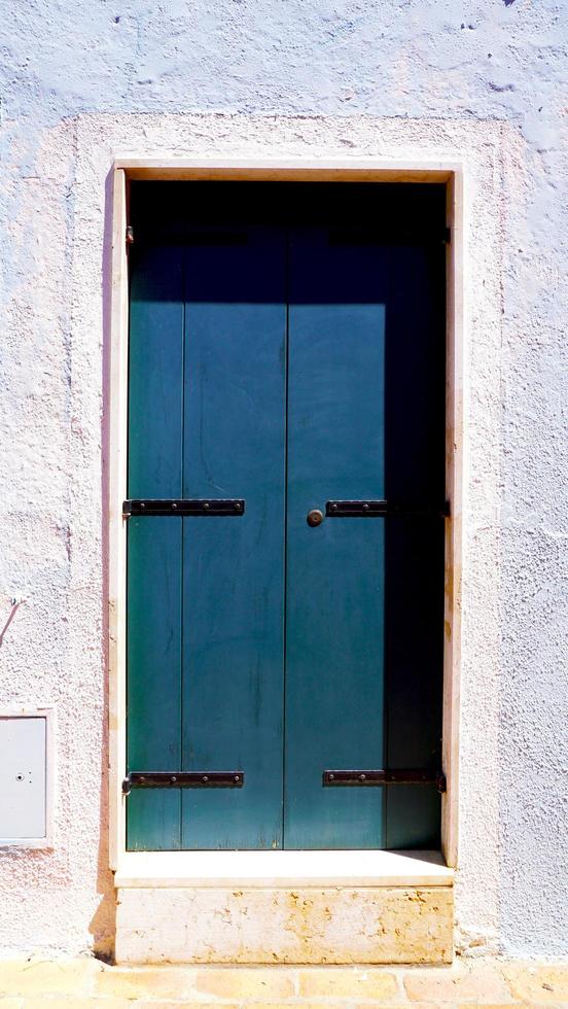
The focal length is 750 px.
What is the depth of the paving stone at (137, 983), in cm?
228.9
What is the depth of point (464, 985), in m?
2.29
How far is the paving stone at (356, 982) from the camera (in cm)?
228.5
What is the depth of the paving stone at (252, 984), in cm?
228.3
